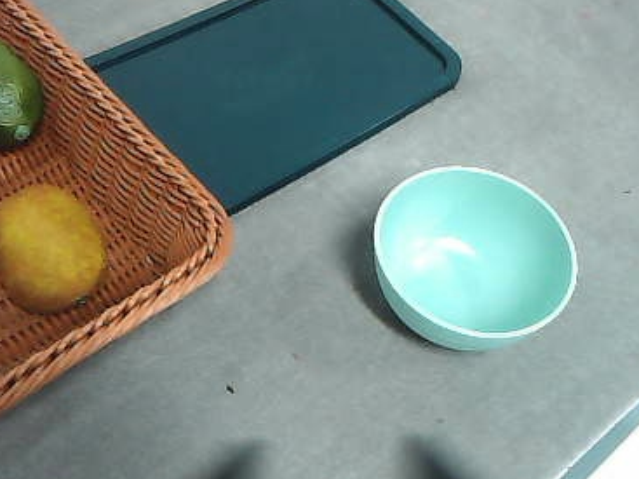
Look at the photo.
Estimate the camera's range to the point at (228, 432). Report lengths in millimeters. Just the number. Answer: 431
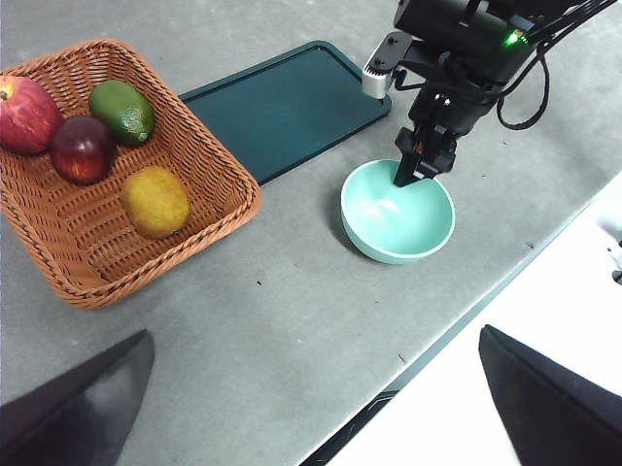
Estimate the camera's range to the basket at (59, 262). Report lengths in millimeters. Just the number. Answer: 370
